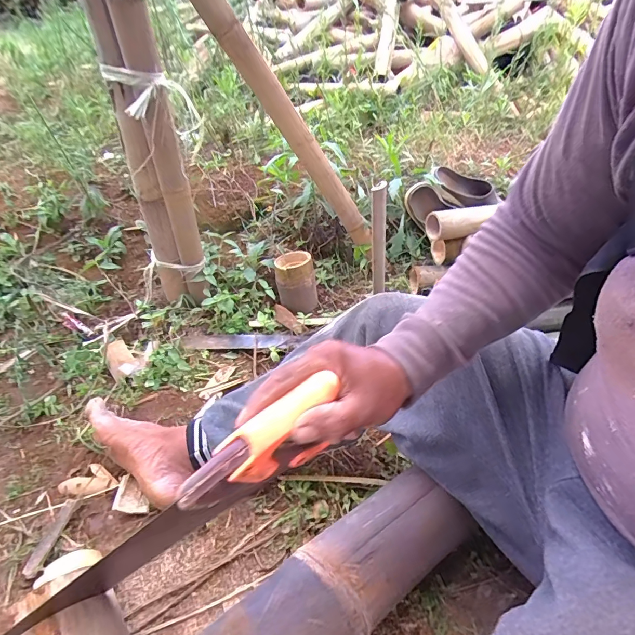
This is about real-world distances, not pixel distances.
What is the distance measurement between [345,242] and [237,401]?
0.562m

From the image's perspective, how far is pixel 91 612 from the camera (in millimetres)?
296

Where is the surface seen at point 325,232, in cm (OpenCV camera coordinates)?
(1.9, -21.9, 101.1)

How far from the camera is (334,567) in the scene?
0.384 metres

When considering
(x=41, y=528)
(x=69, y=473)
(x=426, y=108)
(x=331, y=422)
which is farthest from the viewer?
(x=426, y=108)

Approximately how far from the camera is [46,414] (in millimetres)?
732

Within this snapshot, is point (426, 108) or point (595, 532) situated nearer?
point (595, 532)

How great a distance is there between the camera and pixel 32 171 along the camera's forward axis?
116.9 cm

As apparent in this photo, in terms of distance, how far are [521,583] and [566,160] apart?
0.477 metres

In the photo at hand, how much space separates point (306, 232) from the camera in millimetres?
1032

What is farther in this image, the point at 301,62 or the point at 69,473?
the point at 301,62

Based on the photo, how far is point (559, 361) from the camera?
413 mm

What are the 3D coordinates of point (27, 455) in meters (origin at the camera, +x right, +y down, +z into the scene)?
(-0.494, 0.235, 0.670)

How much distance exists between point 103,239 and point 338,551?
3.149 feet

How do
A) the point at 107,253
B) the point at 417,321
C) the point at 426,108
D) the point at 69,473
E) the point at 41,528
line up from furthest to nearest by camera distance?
1. the point at 426,108
2. the point at 107,253
3. the point at 69,473
4. the point at 41,528
5. the point at 417,321

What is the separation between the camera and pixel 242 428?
0.292 m

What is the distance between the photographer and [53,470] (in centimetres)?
64.6

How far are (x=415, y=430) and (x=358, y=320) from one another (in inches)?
5.99

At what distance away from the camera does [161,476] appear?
0.563 metres

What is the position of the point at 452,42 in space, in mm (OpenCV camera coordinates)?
(551, -1124, 1604)

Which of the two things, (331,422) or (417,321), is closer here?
(331,422)

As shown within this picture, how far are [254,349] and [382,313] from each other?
39.8 cm

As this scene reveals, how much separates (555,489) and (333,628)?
0.231 meters
